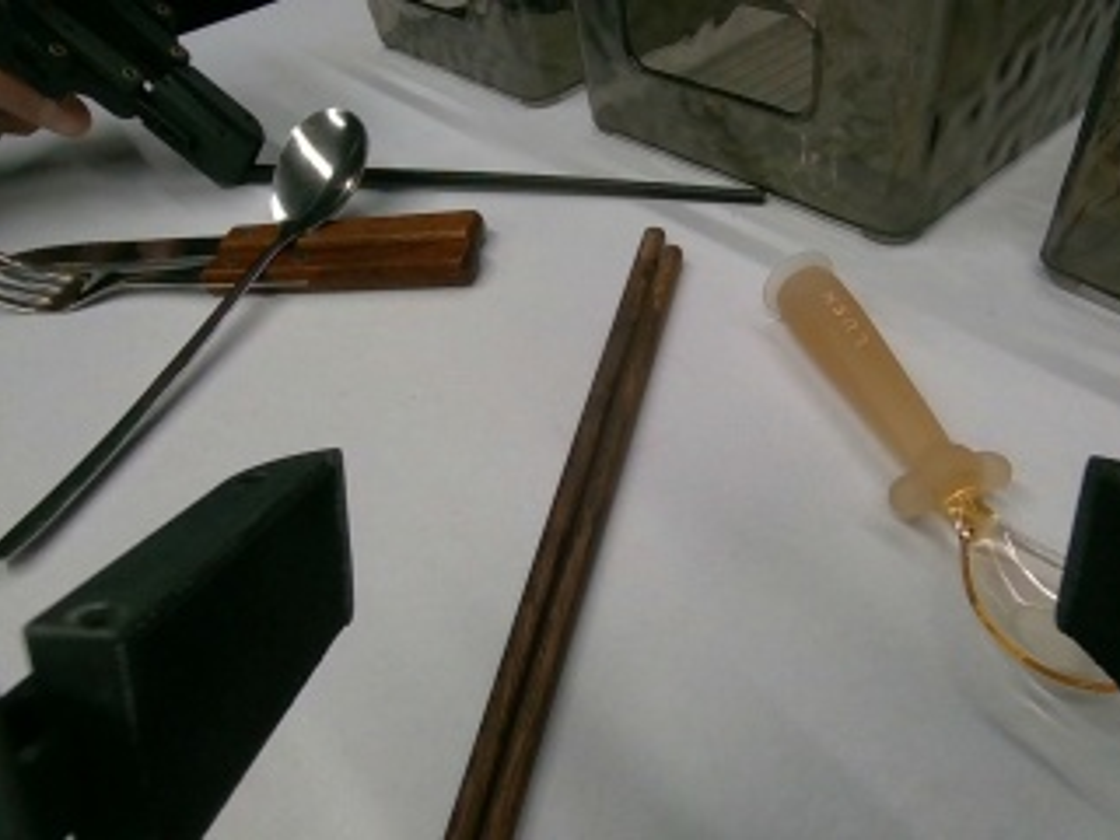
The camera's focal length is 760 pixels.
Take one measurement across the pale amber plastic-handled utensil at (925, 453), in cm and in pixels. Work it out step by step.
Real size ≈ 12.5 cm
Edge pixels: (784, 268), (1107, 690)
Apparent size = √((1107 − 784)² + (690 − 268)²) = 531 px
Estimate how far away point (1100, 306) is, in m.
0.199
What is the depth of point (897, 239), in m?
0.229
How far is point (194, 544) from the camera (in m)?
0.068
